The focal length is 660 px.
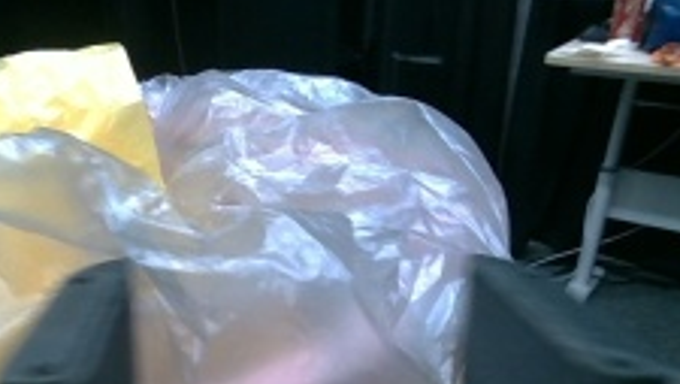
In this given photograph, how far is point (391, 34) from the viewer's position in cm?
167.2

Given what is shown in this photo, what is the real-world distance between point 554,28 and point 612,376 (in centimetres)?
210.9

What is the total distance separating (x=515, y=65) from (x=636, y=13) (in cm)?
59.8

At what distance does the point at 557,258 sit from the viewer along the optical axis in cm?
217.8

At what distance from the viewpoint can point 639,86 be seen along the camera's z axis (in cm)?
188.7

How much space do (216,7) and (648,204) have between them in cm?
126.2

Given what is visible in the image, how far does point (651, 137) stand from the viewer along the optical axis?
77.16 inches

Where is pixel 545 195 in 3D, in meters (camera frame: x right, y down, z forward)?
(0.646, 0.016, 2.229)

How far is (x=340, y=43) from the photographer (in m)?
1.72

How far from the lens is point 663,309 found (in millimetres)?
1989

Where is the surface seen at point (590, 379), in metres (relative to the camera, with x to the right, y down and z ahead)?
(0.027, 0.020, 0.073)

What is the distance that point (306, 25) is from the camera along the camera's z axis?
169.4 cm

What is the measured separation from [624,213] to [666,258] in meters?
0.30

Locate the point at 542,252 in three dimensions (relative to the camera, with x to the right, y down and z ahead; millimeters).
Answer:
(645, 202, 2236)

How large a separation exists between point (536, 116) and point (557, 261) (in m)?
0.46

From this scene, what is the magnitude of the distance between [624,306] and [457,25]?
975 millimetres

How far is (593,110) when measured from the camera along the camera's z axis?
209.9 cm

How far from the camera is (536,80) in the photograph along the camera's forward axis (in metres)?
2.13
